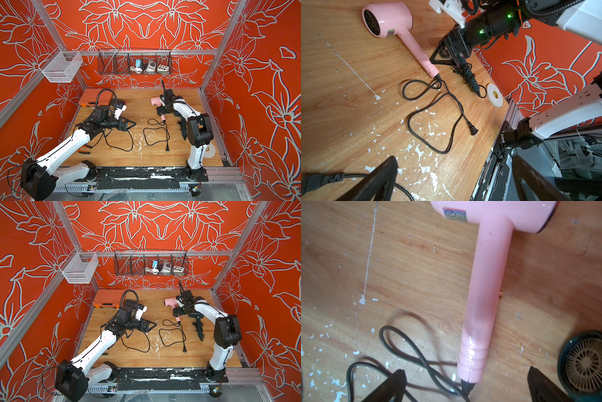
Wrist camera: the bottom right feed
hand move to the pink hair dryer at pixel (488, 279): Right: 2.0 cm, then up: 4.9 cm, then forward: 6.3 cm
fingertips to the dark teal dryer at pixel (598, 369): 11.7 cm
